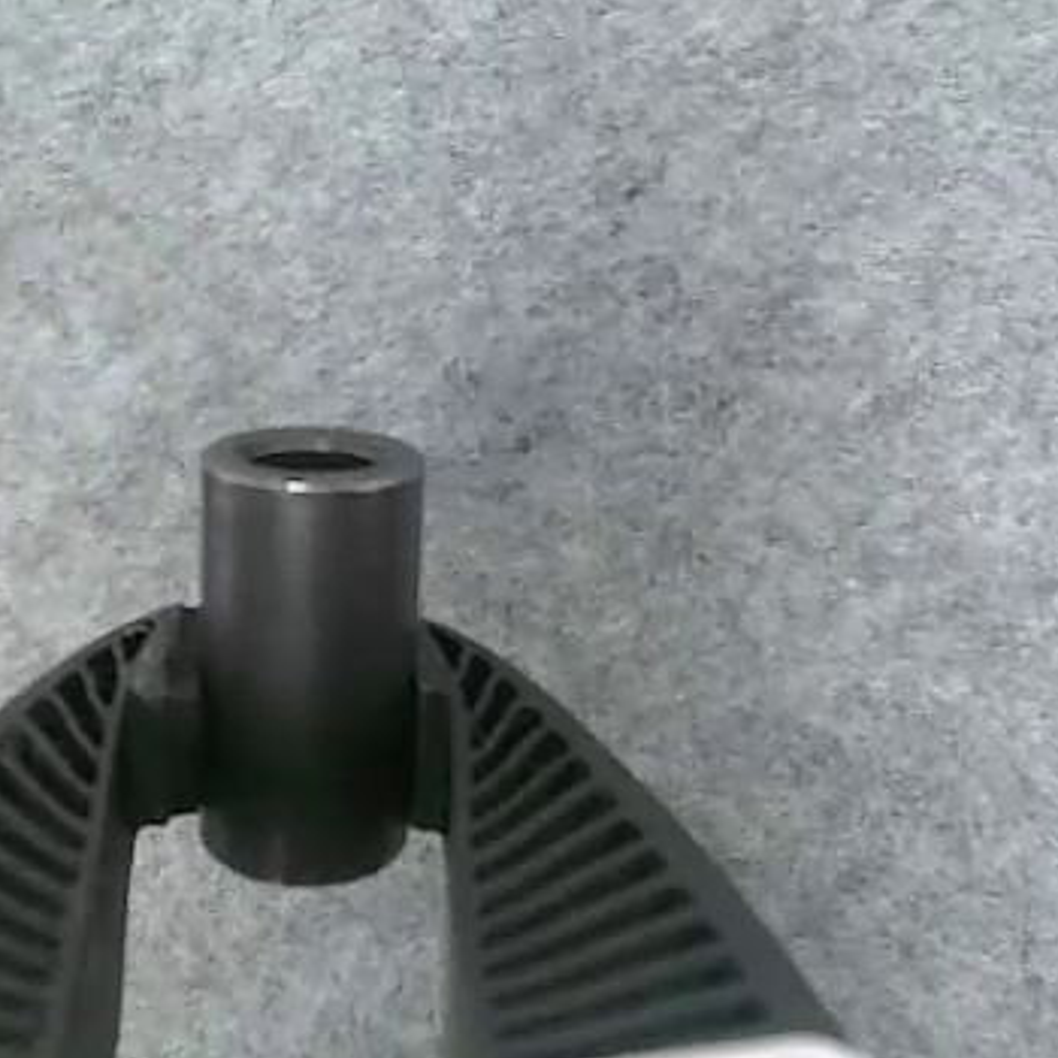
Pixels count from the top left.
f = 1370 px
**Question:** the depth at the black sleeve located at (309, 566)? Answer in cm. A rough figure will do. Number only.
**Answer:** 12

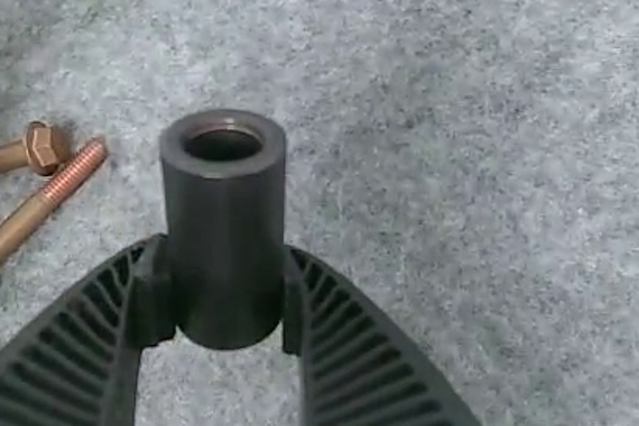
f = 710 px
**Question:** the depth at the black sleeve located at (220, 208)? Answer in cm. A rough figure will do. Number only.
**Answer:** 11

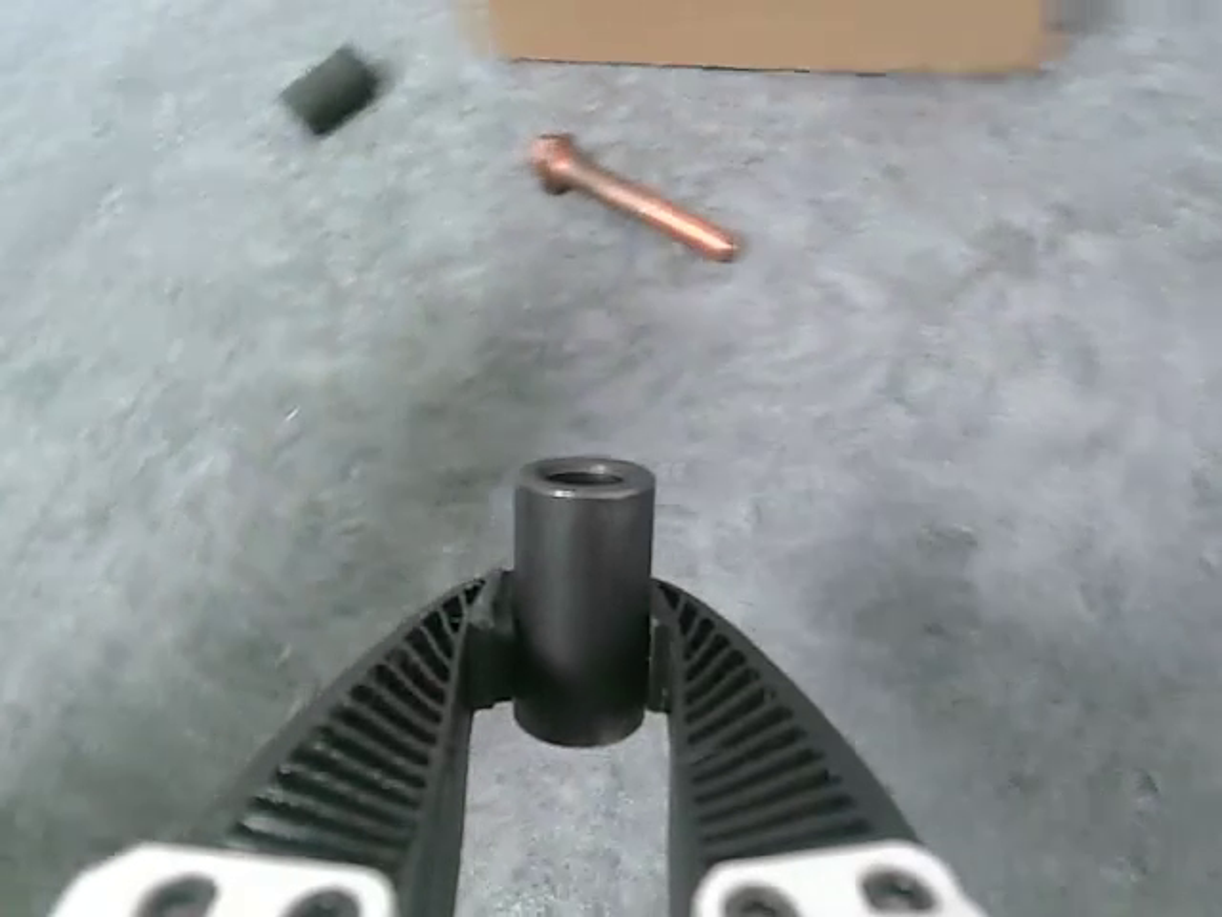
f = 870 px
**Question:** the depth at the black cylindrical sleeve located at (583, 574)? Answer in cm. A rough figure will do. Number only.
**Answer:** 12

